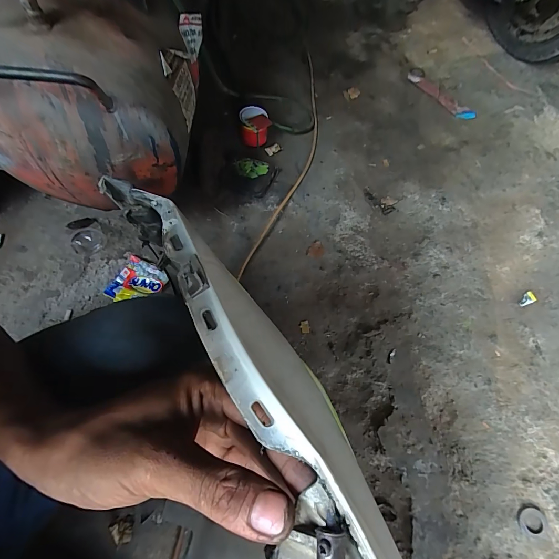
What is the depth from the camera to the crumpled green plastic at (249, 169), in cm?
79.6
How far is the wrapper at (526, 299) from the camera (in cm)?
73.0
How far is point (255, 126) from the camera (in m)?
0.80
